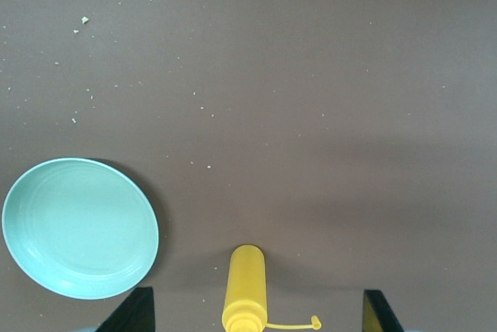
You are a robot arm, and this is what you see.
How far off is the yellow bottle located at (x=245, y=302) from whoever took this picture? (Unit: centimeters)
37.2cm

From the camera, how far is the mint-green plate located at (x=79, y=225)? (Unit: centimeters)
48.0cm

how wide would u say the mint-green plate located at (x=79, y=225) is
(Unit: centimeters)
19.9cm

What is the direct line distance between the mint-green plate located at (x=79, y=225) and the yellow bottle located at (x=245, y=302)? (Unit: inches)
10.6in

